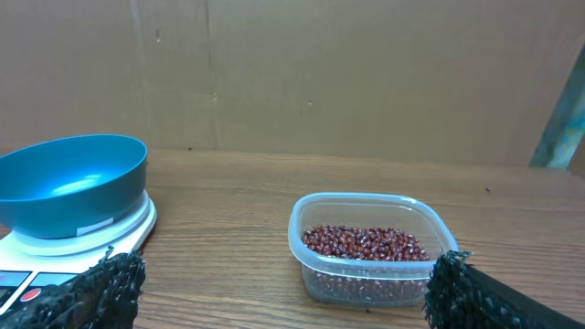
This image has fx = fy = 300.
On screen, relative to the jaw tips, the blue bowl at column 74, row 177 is higher.
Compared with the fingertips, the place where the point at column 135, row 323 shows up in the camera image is lower.
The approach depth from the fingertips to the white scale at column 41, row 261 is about 16.3 centimeters.
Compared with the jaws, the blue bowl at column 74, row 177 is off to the left.
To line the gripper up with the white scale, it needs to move 26.0 centimeters left.
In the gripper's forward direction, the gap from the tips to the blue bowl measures 28.4 centimeters.
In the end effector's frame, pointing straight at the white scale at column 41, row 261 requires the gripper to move down.
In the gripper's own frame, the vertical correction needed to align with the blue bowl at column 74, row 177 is 11.5 centimeters down.
